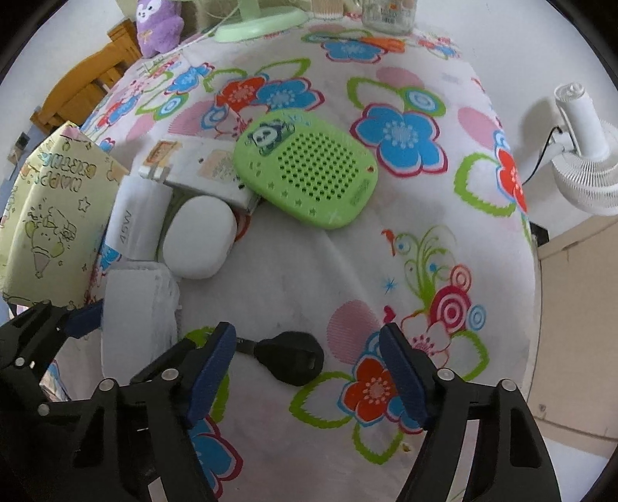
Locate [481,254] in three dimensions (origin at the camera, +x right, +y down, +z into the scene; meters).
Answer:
(0.120, -0.007, 0.132)

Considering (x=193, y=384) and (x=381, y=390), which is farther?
(x=381, y=390)

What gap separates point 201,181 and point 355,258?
0.113m

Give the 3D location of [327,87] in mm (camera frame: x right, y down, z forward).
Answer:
(19, -170, 183)

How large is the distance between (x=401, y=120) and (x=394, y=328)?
0.170 metres

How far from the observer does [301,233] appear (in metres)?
0.145

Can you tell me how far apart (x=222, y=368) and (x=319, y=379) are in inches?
2.32

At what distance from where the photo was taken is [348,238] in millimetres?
144

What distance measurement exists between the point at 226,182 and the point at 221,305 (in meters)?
0.079

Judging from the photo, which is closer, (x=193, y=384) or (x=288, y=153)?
(x=193, y=384)

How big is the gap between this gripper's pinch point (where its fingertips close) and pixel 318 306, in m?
0.014

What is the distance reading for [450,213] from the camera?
141 millimetres

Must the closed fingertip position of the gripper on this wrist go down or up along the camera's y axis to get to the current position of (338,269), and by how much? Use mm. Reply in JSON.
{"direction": "up", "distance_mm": 34}

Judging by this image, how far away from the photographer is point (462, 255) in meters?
0.133

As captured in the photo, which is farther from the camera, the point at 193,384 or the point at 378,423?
the point at 378,423

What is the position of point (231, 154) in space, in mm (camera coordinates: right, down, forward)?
(-52, -76, 146)

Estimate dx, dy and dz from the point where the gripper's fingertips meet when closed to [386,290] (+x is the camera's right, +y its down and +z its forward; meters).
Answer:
(0.045, -0.021, 0.004)

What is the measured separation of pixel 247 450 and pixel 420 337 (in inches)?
5.15

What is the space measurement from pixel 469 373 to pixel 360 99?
235 millimetres

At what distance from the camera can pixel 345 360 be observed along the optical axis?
126 millimetres

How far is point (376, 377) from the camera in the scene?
122 millimetres

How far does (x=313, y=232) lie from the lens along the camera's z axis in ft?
0.473

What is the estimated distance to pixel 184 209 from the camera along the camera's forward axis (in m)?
0.141

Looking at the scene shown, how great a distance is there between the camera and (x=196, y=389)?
6.6 centimetres

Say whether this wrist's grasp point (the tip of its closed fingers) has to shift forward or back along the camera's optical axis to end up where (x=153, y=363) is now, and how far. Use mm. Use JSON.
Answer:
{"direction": "back", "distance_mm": 33}
